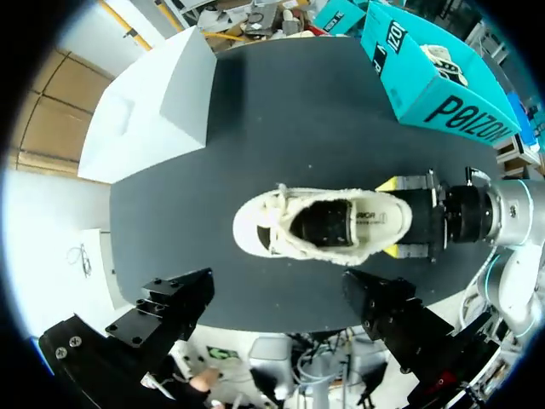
Query: I need the depth offset of pixel (339, 111) relative to the shoe at (319, 223), please. Answer in millimetres. Reply in plain English.
Result: The depth gap between the shoe at (319, 223) and the farther pixel (339, 111) is 66 millimetres.
Query: Tell me if pixel (215, 269) is beyond 400 millimetres from the camera. (yes/no)
Result: no
Query: Looking at this photo, what's the depth of pixel (314, 77), in millimetres? Reply in plain English.
Result: The camera depth at pixel (314, 77) is 296 millimetres.
Query: please estimate depth for pixel (363, 209)
Answer in millimetres. Reply in plain English.
Result: Pixel (363, 209) is at a depth of 245 millimetres.
